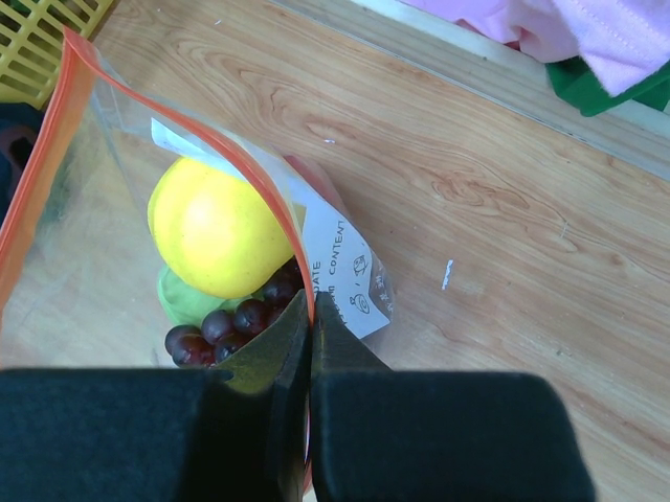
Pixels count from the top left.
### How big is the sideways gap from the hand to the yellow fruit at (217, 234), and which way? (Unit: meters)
left by 0.042 m

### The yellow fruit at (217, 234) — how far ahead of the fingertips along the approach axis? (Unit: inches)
1.3 in

